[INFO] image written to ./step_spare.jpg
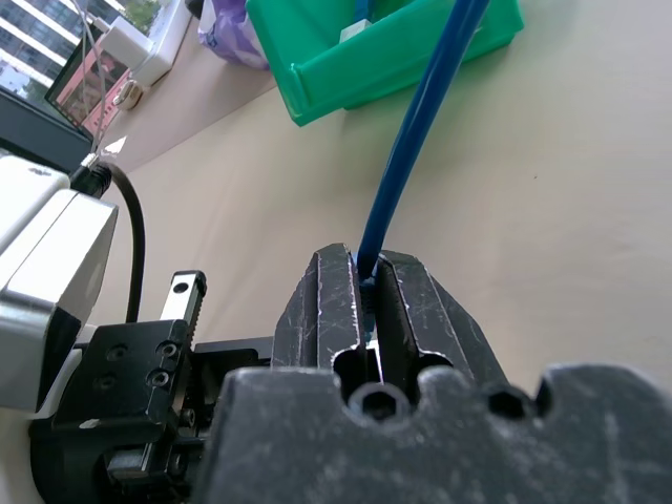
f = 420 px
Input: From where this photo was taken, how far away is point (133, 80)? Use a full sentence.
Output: From where the picture was taken, point (133, 80) is about 0.575 m away.
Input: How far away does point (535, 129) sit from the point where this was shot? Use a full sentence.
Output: The depth at point (535, 129) is 0.162 m.
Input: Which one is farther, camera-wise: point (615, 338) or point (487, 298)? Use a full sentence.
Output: When point (615, 338) and point (487, 298) are compared by camera distance, the farther is point (487, 298).
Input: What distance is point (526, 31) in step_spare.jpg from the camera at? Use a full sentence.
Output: The z-distance from the camera to point (526, 31) in step_spare.jpg is 0.185 m.
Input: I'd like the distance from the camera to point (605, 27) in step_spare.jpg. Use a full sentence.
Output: The camera is separated from point (605, 27) in step_spare.jpg by 0.159 m.
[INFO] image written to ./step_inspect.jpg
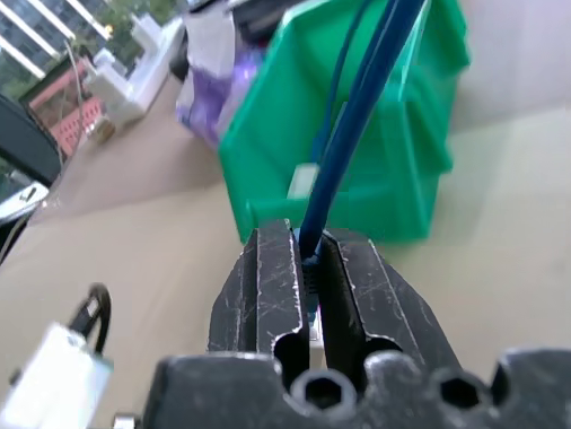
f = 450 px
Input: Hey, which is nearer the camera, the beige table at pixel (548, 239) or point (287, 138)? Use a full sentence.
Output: Of the beige table at pixel (548, 239) and point (287, 138), the shallower in depth is the beige table at pixel (548, 239).
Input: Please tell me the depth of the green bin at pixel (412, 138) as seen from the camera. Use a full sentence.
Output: The camera sees the green bin at pixel (412, 138) at a depth of 0.227 m.
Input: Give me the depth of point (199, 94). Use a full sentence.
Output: From the lens, point (199, 94) is about 0.411 m away.
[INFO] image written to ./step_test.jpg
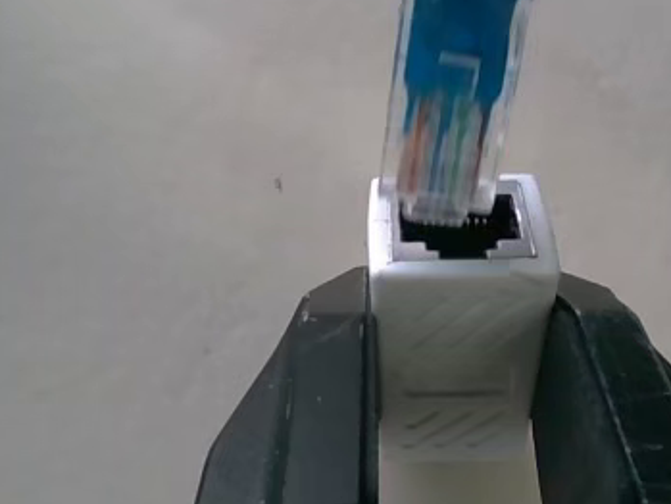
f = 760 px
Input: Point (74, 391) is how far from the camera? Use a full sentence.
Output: In camera coordinates, point (74, 391) has a depth of 0.105 m.
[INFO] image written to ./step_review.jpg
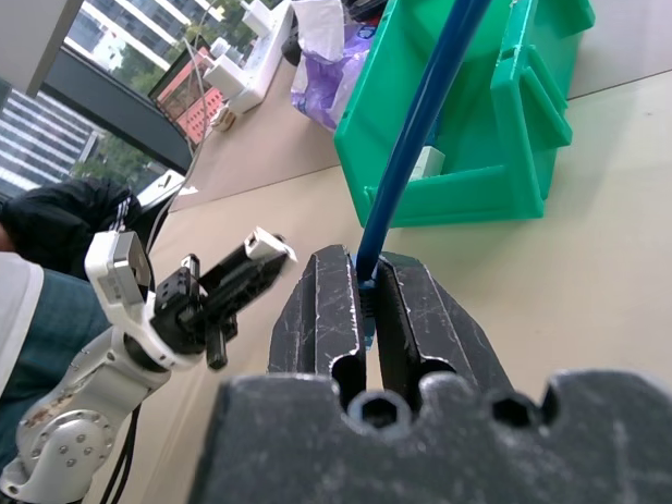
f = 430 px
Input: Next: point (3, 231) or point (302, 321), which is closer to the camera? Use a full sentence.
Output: Of point (3, 231) and point (302, 321), the one in front from the camera's view is point (302, 321).
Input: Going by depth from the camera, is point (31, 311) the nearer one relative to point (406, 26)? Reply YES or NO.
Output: NO
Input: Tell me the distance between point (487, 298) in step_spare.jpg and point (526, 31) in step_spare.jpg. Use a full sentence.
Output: The distance from point (487, 298) in step_spare.jpg to point (526, 31) in step_spare.jpg is 0.127 m.
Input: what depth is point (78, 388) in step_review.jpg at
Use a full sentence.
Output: The depth at point (78, 388) in step_review.jpg is 0.309 m.
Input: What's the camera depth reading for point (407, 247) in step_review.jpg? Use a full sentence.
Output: The depth of point (407, 247) in step_review.jpg is 0.293 m.
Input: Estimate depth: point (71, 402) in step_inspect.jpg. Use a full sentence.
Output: The distance between the lens and point (71, 402) in step_inspect.jpg is 0.135 m.
